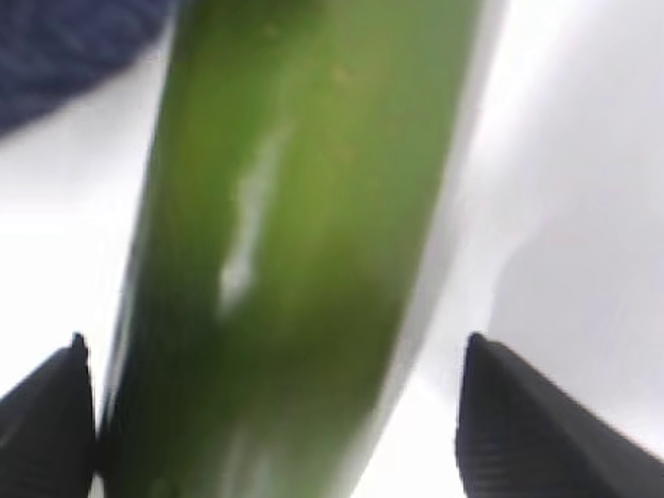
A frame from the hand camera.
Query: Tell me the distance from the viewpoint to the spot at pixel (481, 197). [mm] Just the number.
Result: 127
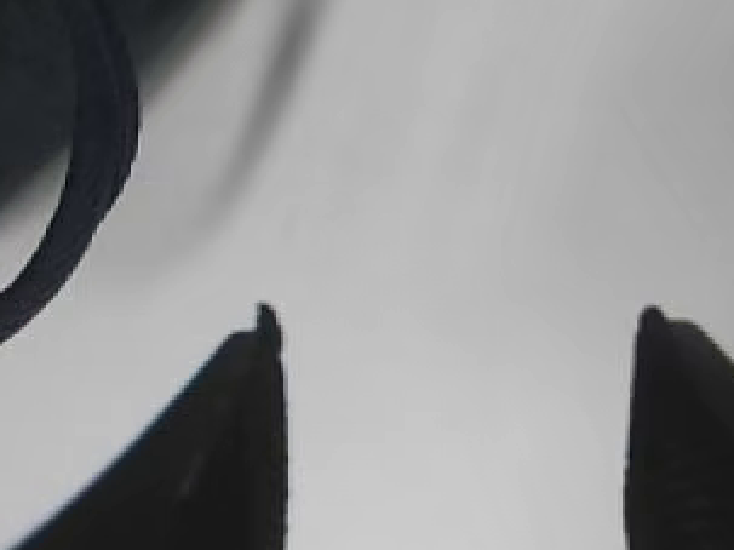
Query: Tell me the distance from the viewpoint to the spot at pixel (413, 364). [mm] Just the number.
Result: 372
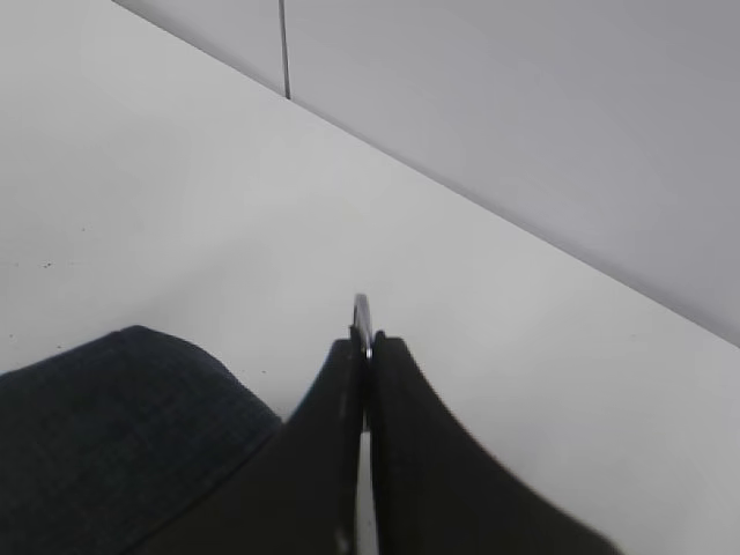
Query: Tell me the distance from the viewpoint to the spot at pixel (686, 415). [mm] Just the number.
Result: 328
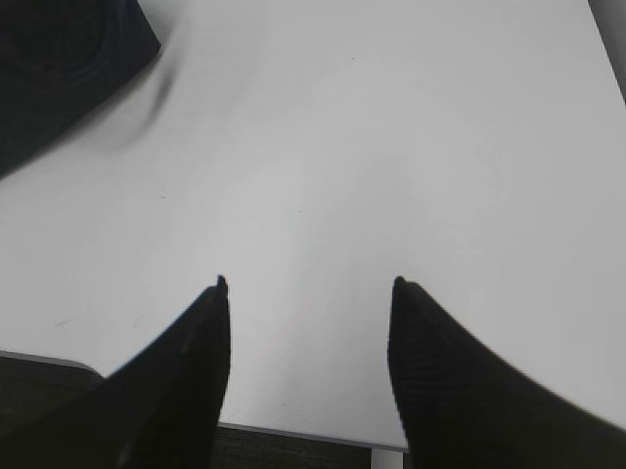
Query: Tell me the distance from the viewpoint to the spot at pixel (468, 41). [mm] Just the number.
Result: 543
